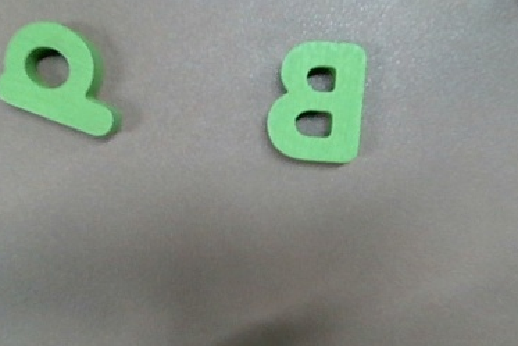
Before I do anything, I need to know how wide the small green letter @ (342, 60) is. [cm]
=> Approximately 2.1 centimeters.
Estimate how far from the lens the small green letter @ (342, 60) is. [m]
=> Approximately 0.138 meters.
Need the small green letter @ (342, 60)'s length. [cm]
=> Approximately 3.0 centimeters.
